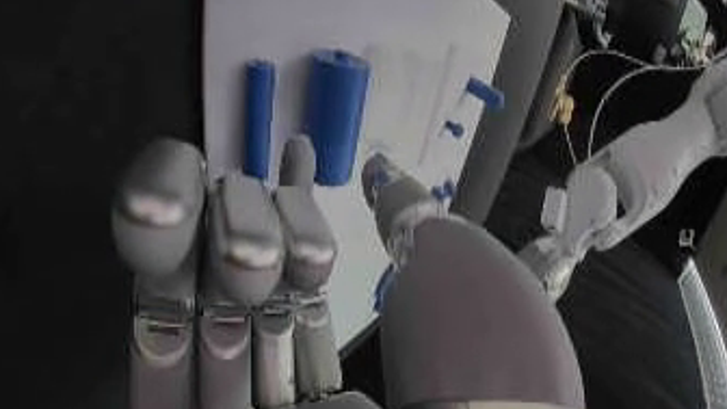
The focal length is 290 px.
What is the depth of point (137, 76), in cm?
10.0
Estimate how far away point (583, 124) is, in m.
2.178
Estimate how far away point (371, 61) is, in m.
0.182
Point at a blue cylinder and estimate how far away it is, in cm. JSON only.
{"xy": [338, 78], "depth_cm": 13.4}
